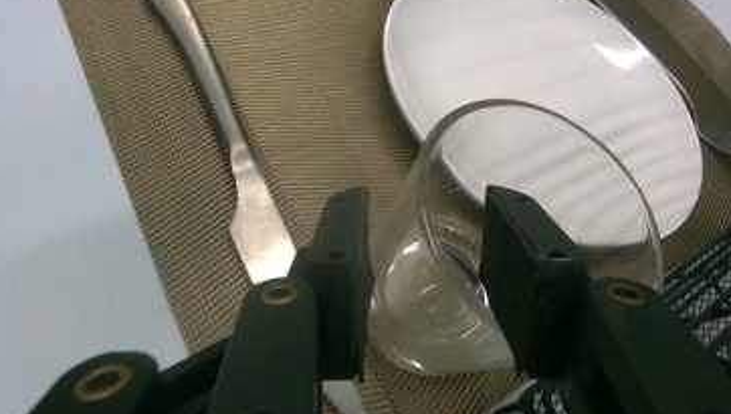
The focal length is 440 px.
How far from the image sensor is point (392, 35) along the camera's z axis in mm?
226

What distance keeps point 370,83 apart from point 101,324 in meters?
0.160

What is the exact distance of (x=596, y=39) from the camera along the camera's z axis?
0.292 metres

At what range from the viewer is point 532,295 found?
0.246 ft

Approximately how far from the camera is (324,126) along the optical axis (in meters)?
0.210

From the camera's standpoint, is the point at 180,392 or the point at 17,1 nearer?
the point at 180,392

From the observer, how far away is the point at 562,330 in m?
0.076

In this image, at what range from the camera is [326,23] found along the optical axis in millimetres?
241

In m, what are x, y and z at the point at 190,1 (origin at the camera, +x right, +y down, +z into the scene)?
(-0.089, -0.105, 0.222)

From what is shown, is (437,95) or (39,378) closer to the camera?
(39,378)

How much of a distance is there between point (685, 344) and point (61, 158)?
200 mm

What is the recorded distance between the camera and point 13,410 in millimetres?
136

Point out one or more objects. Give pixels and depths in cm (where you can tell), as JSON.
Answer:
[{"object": "white plate", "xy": [564, 75], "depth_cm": 26.9}, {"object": "table knife", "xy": [215, 106], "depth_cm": 19.5}, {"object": "brown placemat", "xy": [301, 83], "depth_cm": 21.8}, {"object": "clear drinking glass", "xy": [521, 174]}]

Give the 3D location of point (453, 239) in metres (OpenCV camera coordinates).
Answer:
(0.039, 0.014, 0.193)

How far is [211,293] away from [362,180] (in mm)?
81

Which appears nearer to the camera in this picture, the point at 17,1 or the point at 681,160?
the point at 17,1

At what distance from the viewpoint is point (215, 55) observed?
211mm

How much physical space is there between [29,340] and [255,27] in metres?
0.166
